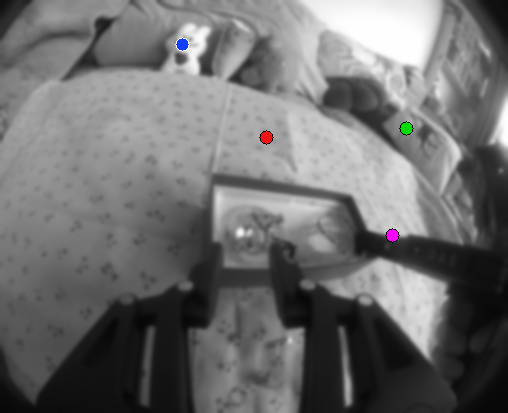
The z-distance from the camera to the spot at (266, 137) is 334mm.
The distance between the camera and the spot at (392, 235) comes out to 281mm.
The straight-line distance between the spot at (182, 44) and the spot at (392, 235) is 668mm.
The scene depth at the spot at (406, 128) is 568mm.
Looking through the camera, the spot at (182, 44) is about 388mm away.
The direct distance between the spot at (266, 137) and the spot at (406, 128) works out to 704mm.
